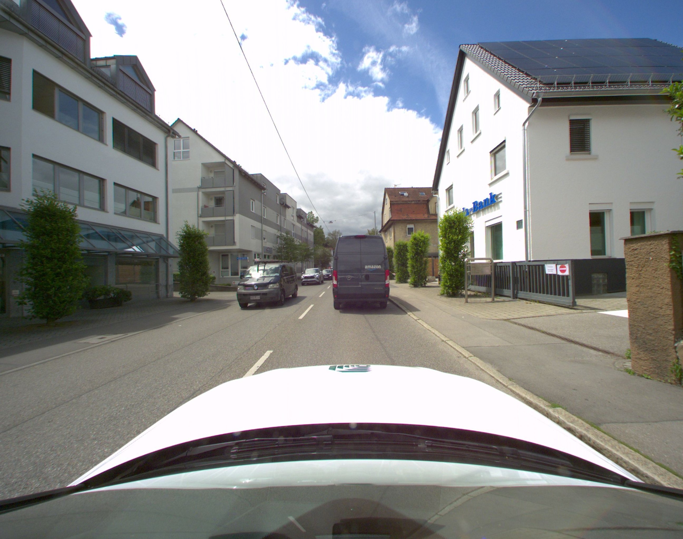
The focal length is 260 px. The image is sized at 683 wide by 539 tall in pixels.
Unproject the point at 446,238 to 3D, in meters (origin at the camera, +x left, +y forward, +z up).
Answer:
(-4.50, 11.43, 1.33)

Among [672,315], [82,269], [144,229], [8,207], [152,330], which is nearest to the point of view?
[672,315]

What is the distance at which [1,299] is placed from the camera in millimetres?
10603

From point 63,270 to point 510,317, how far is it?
12.9m

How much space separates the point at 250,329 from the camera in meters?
6.67

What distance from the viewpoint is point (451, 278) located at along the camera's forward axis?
446 inches

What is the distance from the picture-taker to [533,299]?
28.7 feet

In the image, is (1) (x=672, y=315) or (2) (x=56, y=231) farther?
(2) (x=56, y=231)

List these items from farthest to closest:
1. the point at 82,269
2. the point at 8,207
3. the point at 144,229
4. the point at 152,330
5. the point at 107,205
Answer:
the point at 144,229
the point at 107,205
the point at 8,207
the point at 82,269
the point at 152,330

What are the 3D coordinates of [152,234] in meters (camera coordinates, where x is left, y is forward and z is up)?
(11.27, 14.84, 1.94)

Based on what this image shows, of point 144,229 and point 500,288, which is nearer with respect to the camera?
point 500,288

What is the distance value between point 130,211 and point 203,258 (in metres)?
4.79

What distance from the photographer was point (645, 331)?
3.16 m

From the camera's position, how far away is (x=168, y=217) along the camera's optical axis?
52.6 ft

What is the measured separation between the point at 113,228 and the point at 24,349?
9335 mm

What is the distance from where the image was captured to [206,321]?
8.34 meters

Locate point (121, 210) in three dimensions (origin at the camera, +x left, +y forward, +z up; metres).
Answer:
(11.69, 13.26, 2.96)

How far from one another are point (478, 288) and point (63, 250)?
51.2ft

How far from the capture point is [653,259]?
3068mm

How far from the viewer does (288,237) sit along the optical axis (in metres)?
33.3

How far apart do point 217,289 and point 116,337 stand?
14.3m

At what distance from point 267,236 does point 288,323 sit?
26.6 m

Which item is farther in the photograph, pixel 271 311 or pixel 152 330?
pixel 271 311
